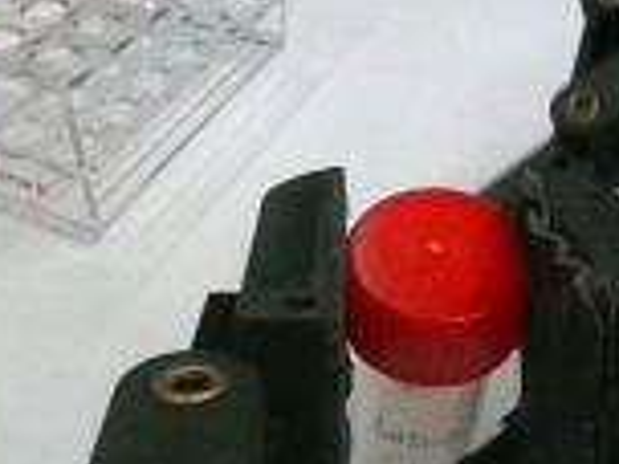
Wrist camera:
The estimated depth of the red screw cap at 433,282 from the camera is 3.6 in.
The distance between the lens and the spot at 287,54 is 17.0 in.
The range from the camera to the spot at 470,364 is 3.6 in.
The additional distance from the camera to the spot at 486,270, beyond the spot at 177,457, is 1.2 in.
